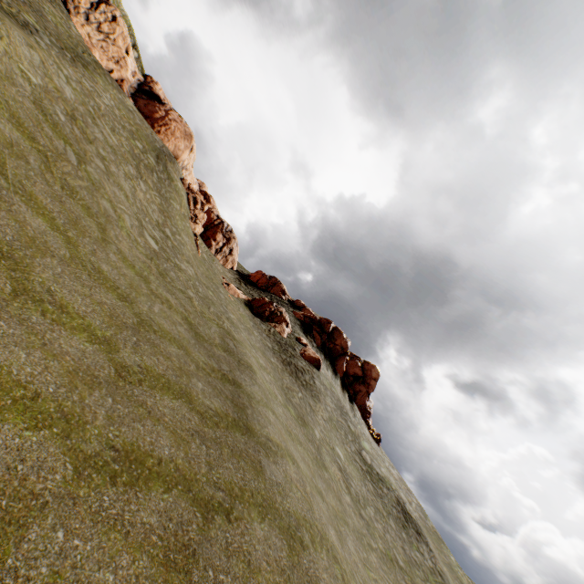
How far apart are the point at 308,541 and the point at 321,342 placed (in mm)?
32235

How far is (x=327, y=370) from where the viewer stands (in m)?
38.6

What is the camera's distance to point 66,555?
13.8 feet

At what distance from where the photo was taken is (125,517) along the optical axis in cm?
531

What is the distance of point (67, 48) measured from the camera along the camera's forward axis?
75.6ft

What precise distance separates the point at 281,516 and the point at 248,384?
706 centimetres

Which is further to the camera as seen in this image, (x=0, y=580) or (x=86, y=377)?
(x=86, y=377)

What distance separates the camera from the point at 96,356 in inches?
306

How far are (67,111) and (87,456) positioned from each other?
18.6 meters

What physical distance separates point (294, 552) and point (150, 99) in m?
51.2

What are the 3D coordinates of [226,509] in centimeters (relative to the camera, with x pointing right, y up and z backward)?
(-163, -543, -729)

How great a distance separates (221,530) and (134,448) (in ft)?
9.01

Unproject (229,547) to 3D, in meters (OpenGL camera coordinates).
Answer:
(-1.40, -5.70, -6.53)

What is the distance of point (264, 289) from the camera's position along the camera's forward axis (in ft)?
156

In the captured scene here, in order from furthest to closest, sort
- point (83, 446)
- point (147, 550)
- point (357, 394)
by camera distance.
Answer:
point (357, 394)
point (83, 446)
point (147, 550)

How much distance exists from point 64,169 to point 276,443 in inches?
581

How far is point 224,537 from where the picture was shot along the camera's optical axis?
6.63 meters

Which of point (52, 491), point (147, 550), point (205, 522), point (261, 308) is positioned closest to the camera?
point (52, 491)

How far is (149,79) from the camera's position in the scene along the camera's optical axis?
2302 inches

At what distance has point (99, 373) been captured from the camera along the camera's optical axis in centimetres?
744

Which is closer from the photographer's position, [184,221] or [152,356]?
[152,356]

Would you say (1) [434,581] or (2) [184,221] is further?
(2) [184,221]

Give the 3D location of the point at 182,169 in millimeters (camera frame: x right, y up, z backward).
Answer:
(-24273, 27320, -65000)
